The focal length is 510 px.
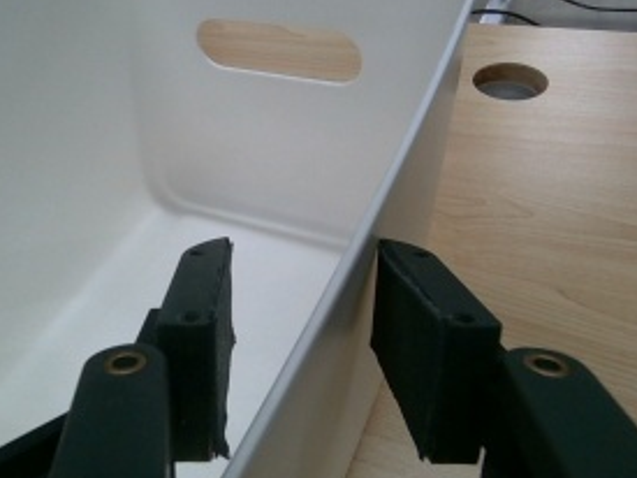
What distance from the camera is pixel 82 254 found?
25.7 centimetres

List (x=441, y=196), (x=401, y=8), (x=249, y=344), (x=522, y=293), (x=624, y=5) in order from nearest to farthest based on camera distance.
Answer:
1. (x=401, y=8)
2. (x=249, y=344)
3. (x=522, y=293)
4. (x=441, y=196)
5. (x=624, y=5)

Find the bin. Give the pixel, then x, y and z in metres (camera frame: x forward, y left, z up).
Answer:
[5, 207], at (0.213, 0.141, 0.014)

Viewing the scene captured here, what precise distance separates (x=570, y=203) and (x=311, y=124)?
0.15m

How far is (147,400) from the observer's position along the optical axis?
59mm

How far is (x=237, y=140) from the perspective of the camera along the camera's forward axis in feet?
0.87

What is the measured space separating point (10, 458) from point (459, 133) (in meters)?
0.33

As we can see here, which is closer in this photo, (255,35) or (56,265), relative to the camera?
(56,265)

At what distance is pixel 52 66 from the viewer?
221mm

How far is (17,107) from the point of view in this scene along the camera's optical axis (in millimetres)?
209

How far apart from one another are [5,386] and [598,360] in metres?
0.27

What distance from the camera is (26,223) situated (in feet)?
0.73

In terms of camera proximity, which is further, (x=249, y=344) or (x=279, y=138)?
(x=279, y=138)

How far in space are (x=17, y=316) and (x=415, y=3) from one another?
223 millimetres

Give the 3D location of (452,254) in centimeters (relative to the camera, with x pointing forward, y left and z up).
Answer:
(27.6, -7.0, -0.8)

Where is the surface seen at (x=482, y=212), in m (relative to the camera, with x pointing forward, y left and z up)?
(0.296, -0.091, 0.015)

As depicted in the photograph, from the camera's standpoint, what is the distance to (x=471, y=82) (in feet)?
1.26

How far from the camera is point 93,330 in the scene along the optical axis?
9.43 inches
